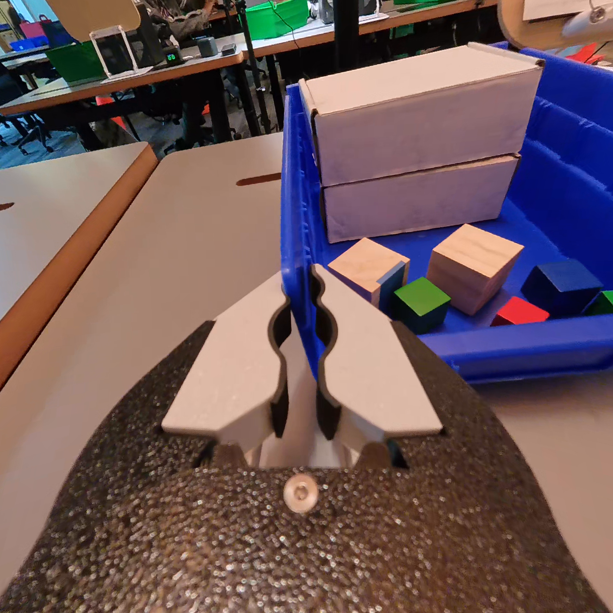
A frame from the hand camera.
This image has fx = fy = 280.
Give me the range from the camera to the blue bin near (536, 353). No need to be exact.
12 centimeters

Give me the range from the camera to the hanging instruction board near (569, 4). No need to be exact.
27 centimeters

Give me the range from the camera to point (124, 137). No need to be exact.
210 centimeters

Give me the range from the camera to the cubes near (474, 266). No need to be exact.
17 centimeters

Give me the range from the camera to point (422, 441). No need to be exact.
6 centimeters

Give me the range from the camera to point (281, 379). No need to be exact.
8 centimeters

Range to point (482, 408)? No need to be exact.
7 centimeters

